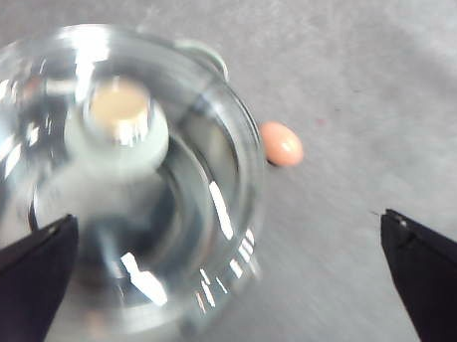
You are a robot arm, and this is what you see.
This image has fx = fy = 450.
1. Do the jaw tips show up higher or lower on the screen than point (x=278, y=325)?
higher
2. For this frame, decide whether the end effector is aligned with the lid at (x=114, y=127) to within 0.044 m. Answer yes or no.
no
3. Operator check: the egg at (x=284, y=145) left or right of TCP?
right
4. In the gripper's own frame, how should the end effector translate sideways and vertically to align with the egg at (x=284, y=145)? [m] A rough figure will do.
0.06 right, 0.12 down
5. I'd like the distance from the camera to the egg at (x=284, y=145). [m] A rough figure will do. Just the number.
0.52
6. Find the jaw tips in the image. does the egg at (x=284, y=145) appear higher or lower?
higher
